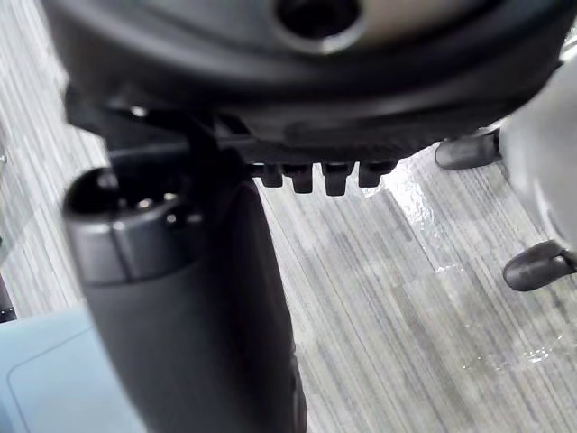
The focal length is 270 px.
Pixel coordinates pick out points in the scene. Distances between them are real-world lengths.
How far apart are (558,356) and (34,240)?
1.68m

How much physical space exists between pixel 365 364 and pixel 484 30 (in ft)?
2.37

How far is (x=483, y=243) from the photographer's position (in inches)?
21.91

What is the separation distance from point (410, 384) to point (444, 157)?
50.7 centimetres

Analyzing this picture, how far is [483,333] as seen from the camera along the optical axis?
571 mm

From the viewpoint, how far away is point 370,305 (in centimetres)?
64.1

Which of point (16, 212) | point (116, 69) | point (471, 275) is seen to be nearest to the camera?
point (116, 69)

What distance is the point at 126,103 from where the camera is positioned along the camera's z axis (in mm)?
50

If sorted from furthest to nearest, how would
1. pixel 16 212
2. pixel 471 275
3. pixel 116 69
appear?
pixel 16 212, pixel 471 275, pixel 116 69

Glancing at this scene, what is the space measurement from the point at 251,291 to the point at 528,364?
2.431ft

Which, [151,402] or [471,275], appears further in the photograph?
[471,275]

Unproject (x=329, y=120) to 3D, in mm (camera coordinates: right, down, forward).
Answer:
(7, -20, 55)

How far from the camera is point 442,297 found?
23.23 inches

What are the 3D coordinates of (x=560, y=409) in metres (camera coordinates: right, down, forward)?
(0.542, 0.381, 0.534)

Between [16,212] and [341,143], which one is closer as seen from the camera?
[341,143]

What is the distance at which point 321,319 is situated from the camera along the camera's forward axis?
67.6cm

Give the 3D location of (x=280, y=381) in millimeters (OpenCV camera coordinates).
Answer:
(-4, 45, 76)

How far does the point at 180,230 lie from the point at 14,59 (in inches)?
67.53

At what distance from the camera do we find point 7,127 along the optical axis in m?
1.13

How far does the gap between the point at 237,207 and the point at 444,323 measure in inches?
26.26

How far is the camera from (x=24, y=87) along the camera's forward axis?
1.08m

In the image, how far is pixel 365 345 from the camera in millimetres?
648

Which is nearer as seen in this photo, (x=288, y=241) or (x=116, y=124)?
(x=116, y=124)
